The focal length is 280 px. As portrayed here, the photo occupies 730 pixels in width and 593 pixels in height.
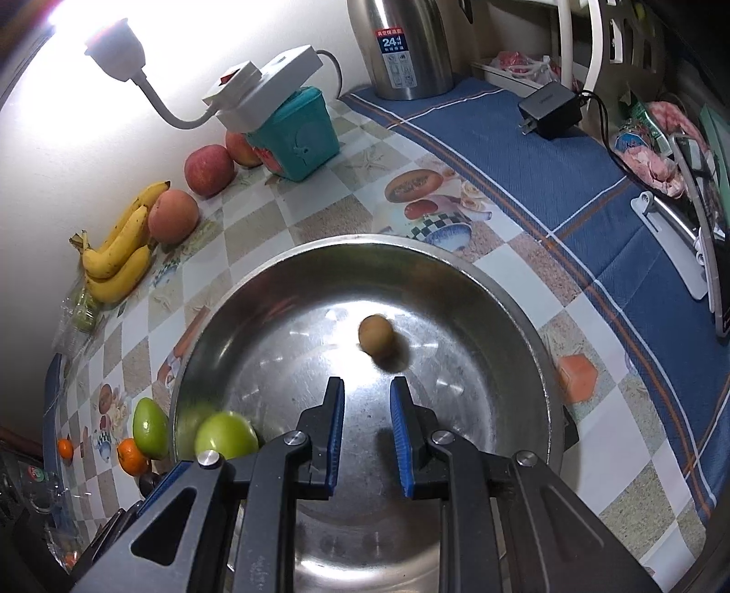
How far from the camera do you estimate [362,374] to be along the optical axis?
167 millimetres

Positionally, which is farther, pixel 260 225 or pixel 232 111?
pixel 260 225

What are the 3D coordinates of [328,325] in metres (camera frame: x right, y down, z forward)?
(-0.024, 0.007, 0.186)

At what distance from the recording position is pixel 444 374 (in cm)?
15.2

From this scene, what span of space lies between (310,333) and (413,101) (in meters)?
0.34

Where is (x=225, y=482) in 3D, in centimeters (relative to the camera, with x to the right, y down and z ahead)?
(-3.9, 4.8, 6.2)

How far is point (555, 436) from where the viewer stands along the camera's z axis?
9.3 cm

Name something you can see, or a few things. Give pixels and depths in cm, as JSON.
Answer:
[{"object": "steel bowl", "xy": [365, 240], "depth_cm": 16.5}, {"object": "green fruit", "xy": [226, 436], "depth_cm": 13.7}, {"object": "small brown fruit", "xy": [377, 335], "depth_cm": 15.4}]

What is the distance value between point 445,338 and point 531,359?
5.6 centimetres

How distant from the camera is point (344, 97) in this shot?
14.20 inches

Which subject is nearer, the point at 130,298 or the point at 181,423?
the point at 181,423

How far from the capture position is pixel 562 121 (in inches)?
7.29

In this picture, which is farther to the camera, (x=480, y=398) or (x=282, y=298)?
(x=282, y=298)

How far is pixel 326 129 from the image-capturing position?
245 millimetres

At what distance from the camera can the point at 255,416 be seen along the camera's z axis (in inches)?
6.84

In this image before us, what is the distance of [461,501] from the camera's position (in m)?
0.05

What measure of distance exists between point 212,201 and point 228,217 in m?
0.08
